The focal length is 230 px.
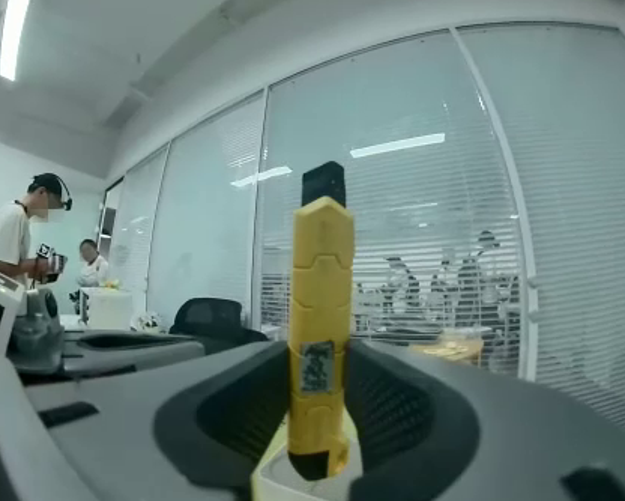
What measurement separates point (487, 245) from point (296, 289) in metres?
0.77

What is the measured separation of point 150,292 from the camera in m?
1.47

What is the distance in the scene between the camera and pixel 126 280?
5.587 feet

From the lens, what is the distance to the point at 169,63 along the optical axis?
1.74m

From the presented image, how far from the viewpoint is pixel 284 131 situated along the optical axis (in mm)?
1053

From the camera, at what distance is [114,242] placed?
1.99 m

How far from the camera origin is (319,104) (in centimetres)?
97.7

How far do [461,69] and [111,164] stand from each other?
3963mm

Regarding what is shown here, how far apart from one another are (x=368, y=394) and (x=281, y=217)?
0.95m

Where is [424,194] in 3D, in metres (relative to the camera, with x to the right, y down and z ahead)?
(0.394, -0.191, 0.726)

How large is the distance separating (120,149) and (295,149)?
9.744 feet

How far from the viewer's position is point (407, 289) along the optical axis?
0.73m

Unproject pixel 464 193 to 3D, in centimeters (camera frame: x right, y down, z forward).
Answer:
(51.8, -18.7, 66.1)

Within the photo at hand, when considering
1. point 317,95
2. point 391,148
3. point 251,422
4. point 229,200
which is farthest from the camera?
point 229,200

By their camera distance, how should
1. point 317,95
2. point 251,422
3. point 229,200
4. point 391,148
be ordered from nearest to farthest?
point 251,422, point 391,148, point 317,95, point 229,200

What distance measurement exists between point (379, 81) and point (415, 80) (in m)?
0.16

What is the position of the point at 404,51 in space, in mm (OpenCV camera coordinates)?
(436, -930, 789)

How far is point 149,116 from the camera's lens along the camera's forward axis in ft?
6.60

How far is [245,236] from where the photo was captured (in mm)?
1073

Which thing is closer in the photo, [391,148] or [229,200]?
[391,148]

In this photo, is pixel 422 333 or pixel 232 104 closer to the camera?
pixel 422 333

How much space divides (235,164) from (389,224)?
914 mm

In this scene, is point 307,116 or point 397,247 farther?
point 307,116
